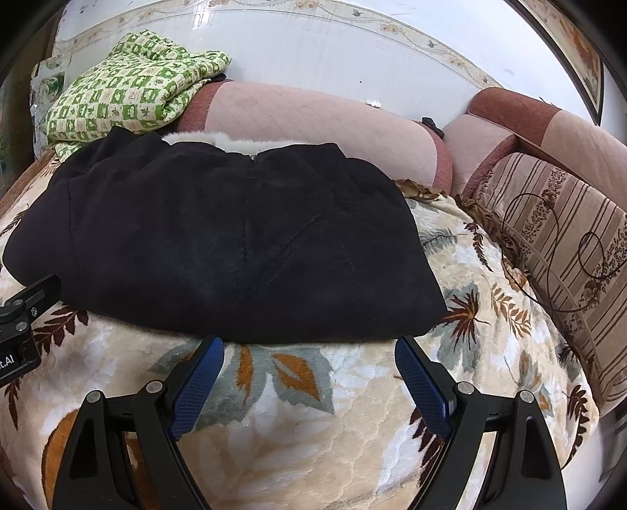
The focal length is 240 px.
Input: Check whether the distance from the camera to the surface at (379, 88) exceeds 980 millimeters. Write 1 for yes and 0 for no.
Output: 0
Input: Which is closer to the camera if you compare the surface at (397, 129) and the surface at (398, 270)? Tell me briefly.
Output: Pretty sure it's the surface at (398, 270).
Input: Distance between the surface at (397, 129) and the surface at (298, 251) please
Tell me briefly.
Output: 602 millimeters or so.
Input: Report the depth value at the surface at (231, 311). Tell me briefly.
Output: 149 millimeters, roughly.
Input: Could you estimate how far the surface at (298, 251) is from the camera? Tell me briefly.
Output: Somewhere near 159 millimeters.
Input: i need the depth for the surface at (371, 137)
Tell me briefly.
Output: About 530 millimeters from the camera.
Input: Estimate the camera's range to the surface at (293, 387). Tell me briefly.
Output: Close to 181 millimeters.
Input: Tell me how far it is between the surface at (379, 88) and the surface at (231, 311). Tell me briefly.
Output: Around 893 millimeters, point to point.
